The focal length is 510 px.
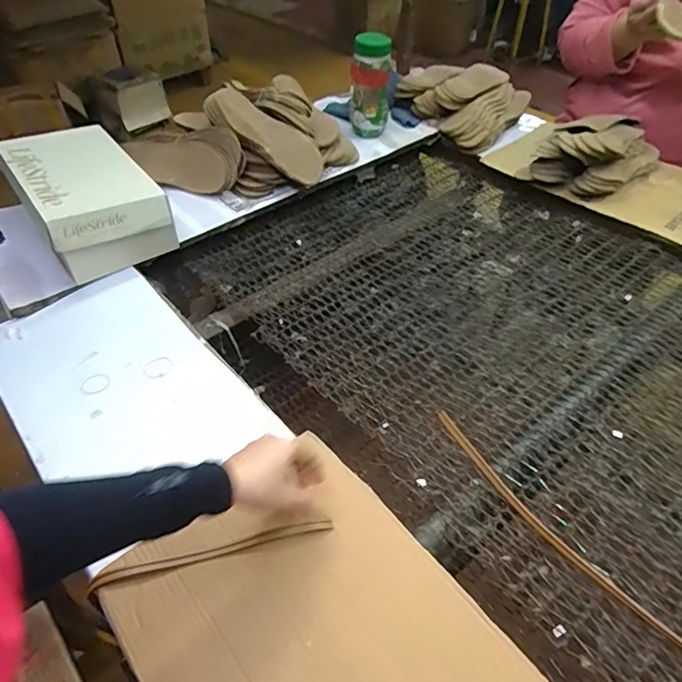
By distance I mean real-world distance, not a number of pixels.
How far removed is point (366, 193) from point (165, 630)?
910 millimetres

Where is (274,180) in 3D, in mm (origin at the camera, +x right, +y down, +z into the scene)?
(-134, -323, 1024)

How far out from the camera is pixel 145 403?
68.6cm

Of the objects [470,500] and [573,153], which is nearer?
[470,500]

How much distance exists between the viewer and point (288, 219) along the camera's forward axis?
105.5cm

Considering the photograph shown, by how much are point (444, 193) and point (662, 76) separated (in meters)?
0.499

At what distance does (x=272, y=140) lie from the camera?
1010 millimetres

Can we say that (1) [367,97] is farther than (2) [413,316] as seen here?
Yes

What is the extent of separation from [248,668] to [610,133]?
1.104m

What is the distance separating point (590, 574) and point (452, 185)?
85.7 cm

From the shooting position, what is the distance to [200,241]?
946 millimetres

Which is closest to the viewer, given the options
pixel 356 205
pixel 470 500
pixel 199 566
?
pixel 199 566

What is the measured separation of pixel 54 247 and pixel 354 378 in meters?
0.490

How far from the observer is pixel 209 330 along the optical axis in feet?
3.042

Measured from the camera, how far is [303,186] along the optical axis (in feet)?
3.346

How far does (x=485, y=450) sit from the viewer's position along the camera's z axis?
65.8 cm

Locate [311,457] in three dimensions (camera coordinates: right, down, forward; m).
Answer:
(-0.031, 0.122, 0.526)

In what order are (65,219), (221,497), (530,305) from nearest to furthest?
(221,497)
(65,219)
(530,305)

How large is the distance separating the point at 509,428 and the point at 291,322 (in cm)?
38.0

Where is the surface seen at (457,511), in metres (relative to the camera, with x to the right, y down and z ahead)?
(0.137, 0.201, 0.594)

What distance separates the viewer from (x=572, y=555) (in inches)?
22.17

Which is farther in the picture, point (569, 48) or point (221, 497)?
point (569, 48)

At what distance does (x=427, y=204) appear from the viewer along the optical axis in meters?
1.115
